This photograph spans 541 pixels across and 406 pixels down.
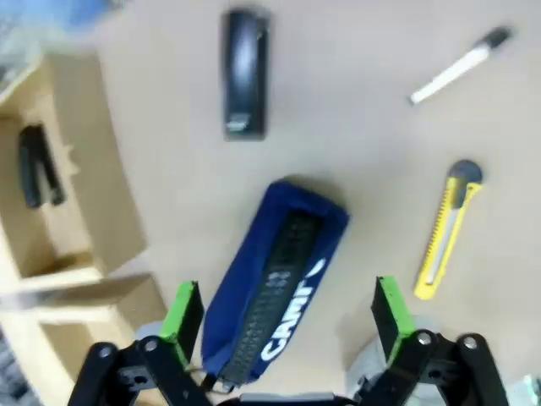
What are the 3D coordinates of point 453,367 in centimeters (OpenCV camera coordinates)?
(6.1, 5.3, 8.0)

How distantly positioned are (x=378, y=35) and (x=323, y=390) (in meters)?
0.41

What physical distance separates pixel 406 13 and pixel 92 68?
1.099 ft

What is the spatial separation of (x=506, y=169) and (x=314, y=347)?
0.29 m

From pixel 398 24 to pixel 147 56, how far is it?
0.847 ft

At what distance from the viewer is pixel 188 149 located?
0.30 meters

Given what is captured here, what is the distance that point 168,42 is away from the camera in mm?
280

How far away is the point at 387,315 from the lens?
0.11 m

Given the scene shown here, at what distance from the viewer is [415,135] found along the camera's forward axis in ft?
0.84

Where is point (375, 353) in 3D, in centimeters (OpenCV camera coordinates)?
(11.4, 15.6, 29.6)

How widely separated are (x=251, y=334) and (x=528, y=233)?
0.30 meters

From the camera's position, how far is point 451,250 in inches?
10.76

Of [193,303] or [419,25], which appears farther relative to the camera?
[419,25]

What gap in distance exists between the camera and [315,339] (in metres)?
0.33

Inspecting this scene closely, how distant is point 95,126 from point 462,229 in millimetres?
397

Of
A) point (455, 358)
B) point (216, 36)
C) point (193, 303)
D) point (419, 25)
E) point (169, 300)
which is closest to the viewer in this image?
point (455, 358)

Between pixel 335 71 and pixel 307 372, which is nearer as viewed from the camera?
pixel 335 71

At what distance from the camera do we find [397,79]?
0.25m

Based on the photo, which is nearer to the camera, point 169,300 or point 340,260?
point 340,260

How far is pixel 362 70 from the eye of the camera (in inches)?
9.89

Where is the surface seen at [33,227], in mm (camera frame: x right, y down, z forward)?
(-343, 27, 353)

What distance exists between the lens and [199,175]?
31.0cm

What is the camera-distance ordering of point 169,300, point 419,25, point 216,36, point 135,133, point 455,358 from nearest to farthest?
1. point 455,358
2. point 419,25
3. point 216,36
4. point 135,133
5. point 169,300
